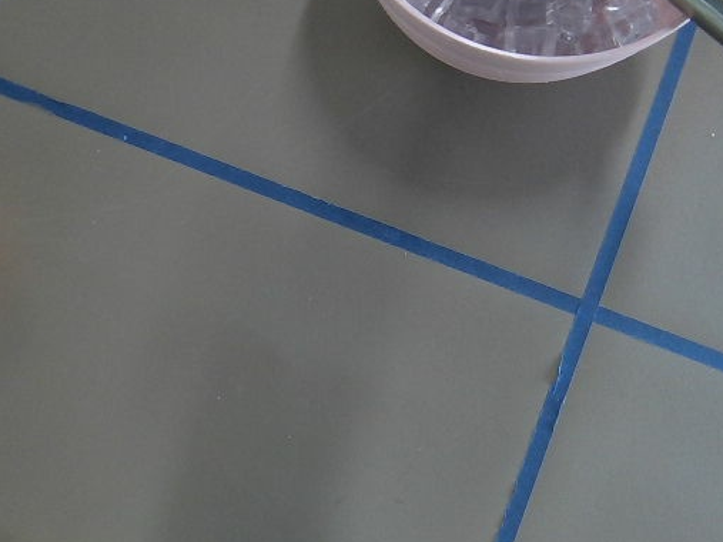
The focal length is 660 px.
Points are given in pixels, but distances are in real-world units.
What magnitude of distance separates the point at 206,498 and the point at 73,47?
0.909 ft

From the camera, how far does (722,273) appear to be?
0.379 meters

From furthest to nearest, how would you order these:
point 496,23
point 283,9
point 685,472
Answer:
point 283,9, point 685,472, point 496,23

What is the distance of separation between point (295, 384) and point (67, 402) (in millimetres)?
130

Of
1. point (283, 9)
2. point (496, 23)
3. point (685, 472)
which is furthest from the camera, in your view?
point (283, 9)

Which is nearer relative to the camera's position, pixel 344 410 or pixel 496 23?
pixel 496 23

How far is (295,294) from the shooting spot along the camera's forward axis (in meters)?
0.381

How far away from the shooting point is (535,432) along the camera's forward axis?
1.216 feet

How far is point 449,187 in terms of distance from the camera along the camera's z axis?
1.267 feet

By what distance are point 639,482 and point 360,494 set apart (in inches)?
6.15

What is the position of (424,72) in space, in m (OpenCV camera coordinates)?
(0.037, -0.119, 0.394)

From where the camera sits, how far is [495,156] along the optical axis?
388 mm

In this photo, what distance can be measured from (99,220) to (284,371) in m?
0.140

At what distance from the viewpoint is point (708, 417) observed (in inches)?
14.58

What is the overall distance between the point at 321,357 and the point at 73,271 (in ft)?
0.500

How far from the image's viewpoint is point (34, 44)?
0.399 metres

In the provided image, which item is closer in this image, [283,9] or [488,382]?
[488,382]

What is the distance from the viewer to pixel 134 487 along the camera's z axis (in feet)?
1.214

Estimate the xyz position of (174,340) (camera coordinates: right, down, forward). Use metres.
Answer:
(-0.107, 0.040, 0.379)

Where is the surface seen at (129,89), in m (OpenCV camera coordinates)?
(-0.139, -0.109, 0.395)

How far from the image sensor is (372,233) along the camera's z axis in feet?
1.260

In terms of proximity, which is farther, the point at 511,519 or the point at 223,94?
the point at 223,94

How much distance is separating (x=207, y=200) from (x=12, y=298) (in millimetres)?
126
